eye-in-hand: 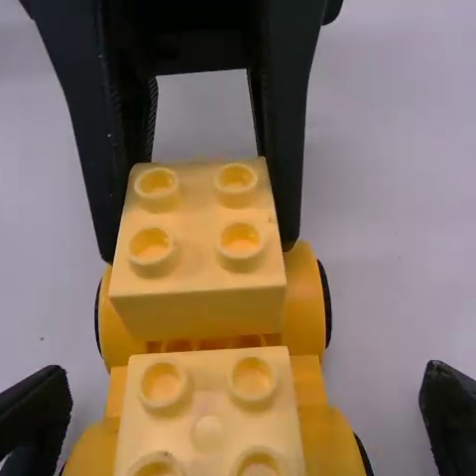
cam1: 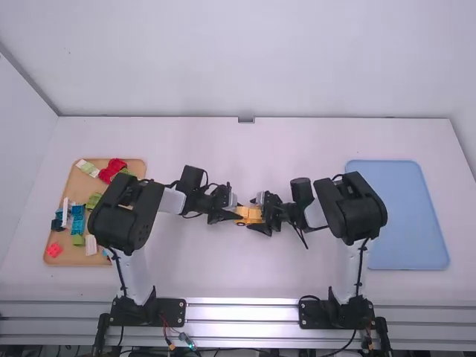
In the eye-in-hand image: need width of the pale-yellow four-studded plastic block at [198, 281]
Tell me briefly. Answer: roughly 0.03 metres
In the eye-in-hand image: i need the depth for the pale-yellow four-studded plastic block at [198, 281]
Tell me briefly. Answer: Looks like 0.07 metres.
